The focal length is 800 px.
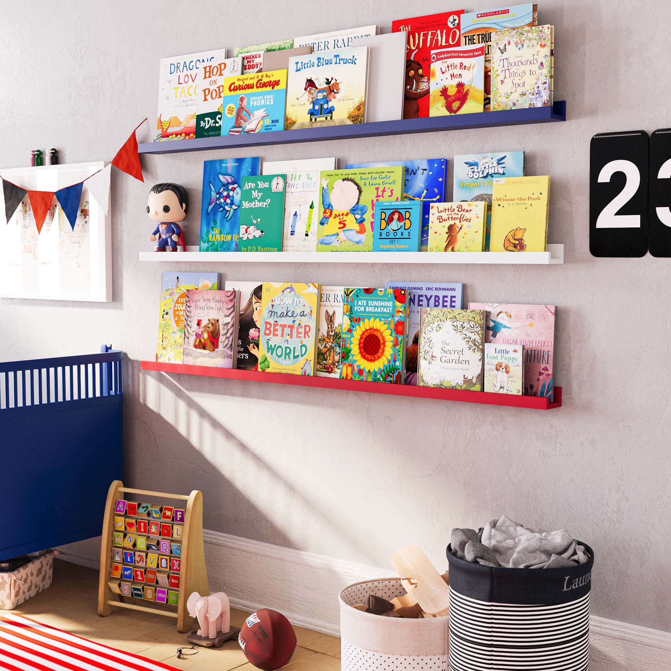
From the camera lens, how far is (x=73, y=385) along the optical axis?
302cm

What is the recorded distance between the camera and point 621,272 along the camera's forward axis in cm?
202

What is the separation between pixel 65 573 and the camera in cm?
308

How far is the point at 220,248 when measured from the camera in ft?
8.86

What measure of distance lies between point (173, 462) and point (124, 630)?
0.62 meters

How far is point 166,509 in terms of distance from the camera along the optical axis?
2.65 m

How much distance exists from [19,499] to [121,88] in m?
1.52

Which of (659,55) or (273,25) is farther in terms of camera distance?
(273,25)

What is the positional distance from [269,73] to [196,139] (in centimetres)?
35

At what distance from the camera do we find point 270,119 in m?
2.55

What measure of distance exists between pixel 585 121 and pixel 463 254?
0.46m

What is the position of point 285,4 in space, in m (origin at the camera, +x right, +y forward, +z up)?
(-0.16, 2.58, 1.07)

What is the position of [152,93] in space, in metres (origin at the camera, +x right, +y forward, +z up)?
(-0.66, 2.90, 0.87)

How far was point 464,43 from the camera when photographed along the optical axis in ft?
7.24

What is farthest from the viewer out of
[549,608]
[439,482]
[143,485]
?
[143,485]

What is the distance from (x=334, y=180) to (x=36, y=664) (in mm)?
1650

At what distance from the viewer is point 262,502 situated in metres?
2.71

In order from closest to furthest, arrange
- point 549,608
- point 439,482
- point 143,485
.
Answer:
1. point 549,608
2. point 439,482
3. point 143,485

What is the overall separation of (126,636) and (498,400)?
4.49 ft

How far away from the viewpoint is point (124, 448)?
3.07m

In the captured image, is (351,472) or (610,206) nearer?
(610,206)

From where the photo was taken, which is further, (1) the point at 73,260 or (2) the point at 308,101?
(1) the point at 73,260

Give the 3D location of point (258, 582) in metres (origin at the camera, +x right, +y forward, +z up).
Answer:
(-0.26, 2.70, -0.83)
